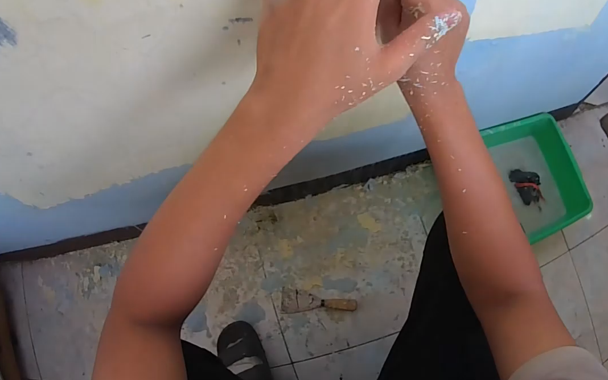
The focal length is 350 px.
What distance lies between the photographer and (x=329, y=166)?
0.775m

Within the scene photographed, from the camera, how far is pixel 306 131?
0.774ft

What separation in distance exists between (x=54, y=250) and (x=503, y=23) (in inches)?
46.99

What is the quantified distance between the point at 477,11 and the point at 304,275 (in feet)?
2.179

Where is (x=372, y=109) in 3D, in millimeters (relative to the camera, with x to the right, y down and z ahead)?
(118, -140, 589)

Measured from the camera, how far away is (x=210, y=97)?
417mm

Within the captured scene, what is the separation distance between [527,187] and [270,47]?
0.861 m

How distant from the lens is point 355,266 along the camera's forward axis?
821mm

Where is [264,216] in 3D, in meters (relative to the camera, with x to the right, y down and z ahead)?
(-0.097, 0.067, 0.859)

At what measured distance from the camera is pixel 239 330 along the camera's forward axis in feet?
2.546

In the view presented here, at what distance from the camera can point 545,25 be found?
41.0 cm

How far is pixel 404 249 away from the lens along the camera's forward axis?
83.0 centimetres

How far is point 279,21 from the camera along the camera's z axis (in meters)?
0.219

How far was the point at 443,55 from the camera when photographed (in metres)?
0.274

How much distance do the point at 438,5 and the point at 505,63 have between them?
0.366 meters

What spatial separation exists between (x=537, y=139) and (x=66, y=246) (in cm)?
140.7

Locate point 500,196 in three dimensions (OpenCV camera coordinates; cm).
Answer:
(18.9, 1.1, 30.3)
